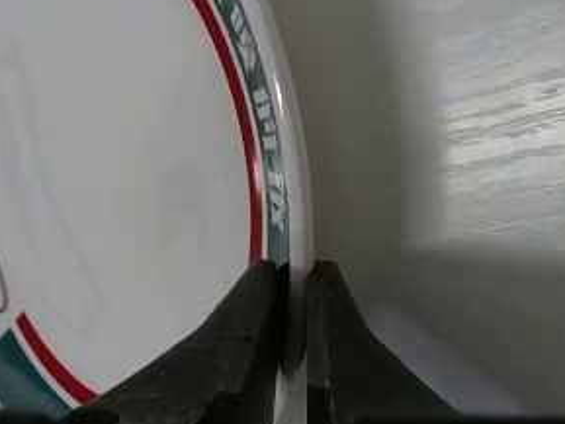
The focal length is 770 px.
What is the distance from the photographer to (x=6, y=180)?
23.6 centimetres

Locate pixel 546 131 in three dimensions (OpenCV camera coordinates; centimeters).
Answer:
(4.2, -1.3, 12.1)

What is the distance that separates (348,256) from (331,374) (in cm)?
6.5

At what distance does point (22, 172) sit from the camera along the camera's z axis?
0.753 feet

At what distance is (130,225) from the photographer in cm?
19.8

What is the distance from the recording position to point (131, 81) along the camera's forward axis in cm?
18.6

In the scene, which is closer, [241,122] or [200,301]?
[241,122]

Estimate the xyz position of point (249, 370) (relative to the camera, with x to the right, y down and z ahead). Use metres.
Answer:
(-0.004, 0.019, 0.093)

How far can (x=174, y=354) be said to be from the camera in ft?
0.321

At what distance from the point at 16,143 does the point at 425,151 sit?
0.452ft

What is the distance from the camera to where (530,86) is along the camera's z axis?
0.121 metres

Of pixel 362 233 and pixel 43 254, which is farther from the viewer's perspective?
pixel 43 254

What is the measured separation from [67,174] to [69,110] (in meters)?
0.018

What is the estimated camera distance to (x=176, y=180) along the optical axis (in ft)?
0.596

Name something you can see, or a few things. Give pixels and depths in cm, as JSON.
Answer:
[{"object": "ringed plate", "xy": [73, 90], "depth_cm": 20.4}]

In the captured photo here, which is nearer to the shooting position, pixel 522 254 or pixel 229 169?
pixel 522 254

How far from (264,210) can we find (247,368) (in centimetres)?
6.4

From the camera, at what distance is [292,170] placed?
13.7cm
